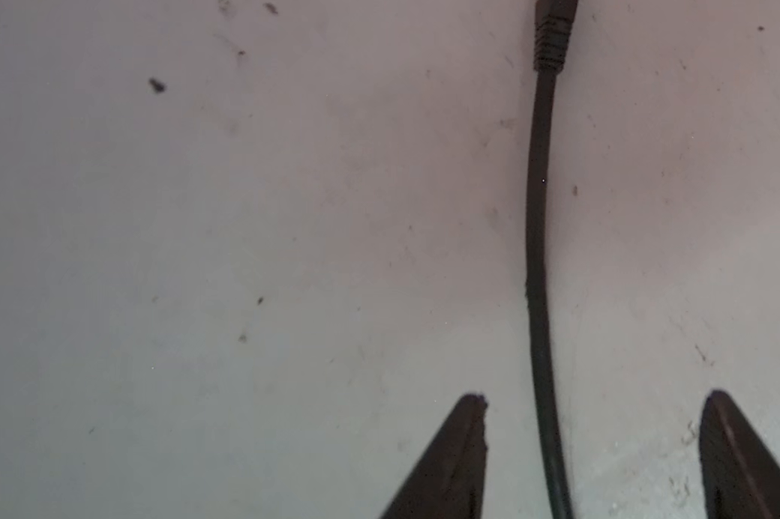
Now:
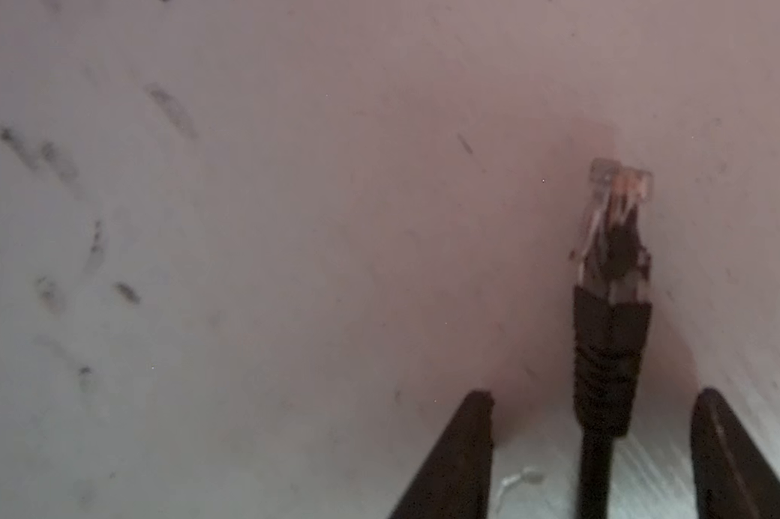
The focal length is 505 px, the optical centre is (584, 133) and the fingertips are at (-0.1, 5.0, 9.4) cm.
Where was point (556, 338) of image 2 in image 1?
[524, 36]
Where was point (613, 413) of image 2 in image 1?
[554, 51]
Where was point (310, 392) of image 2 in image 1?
[374, 69]
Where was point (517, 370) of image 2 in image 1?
[501, 59]
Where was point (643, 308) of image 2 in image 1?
out of view
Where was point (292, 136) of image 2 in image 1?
out of view
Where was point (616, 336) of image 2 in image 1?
[556, 7]
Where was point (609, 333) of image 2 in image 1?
[552, 6]
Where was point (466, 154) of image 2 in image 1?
out of view
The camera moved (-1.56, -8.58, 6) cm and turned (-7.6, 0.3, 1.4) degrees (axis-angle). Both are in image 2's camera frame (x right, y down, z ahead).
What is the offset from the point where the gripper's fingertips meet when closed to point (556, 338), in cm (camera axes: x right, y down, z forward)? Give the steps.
Same point in image 1: (524, 36)
Lens distortion: small
With the camera's turn undone = (524, 36) rotated by (7.6, -0.3, -1.4) degrees = (516, -34)
Shift in y = -34 − 338 = -372 px
Pixels from centre = -34 − 133 = -167 px
Depth = (focal length × move down − pixels from centre × move ahead) ÷ shift = (505 × (-8.58) − (-167) × 6) ÷ (-372) = (-4332.9 − (-1002)) ÷ (-372) = -3330.9 ÷ (-372) = 9.0 cm
Right of the camera ≈ -0.5 cm
Down from the camera ≈ 3.4 cm
From the fingertips = (right, down, depth) − fingertips = (-0.5, 3.4, 9.0) − (-0.1, 5.0, 9.4) = (-0.4, -1.6, -0.4) cm
Between the fingers? maybe
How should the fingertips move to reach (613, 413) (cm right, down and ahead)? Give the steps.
Same point in image 1: (554, 51)
Lens distortion: small
With the camera's turn undone = (554, 51) rotated by (7.6, -0.3, -1.4) degrees = (547, -19)
Shift in y = -19 − 413 = -432 px
Pixels from centre = -19 − 133 = -152 px
Depth = (focal length × move down − pixels from centre × move ahead) ÷ shift = (505 × (-8.58) − (-152) × 6) ÷ (-432) = (-4332.9 − (-912)) ÷ (-432) = -3420.9 ÷ (-432) = 7.9 cm
Right of the camera ≈ 0.5 cm
Down from the camera ≈ 4.1 cm
From the fingertips = (right, down, depth) − fingertips = (0.5, 4.1, 7.9) − (-0.1, 5.0, 9.4) = (0.6, -0.9, -1.5) cm
Between the fingers? maybe
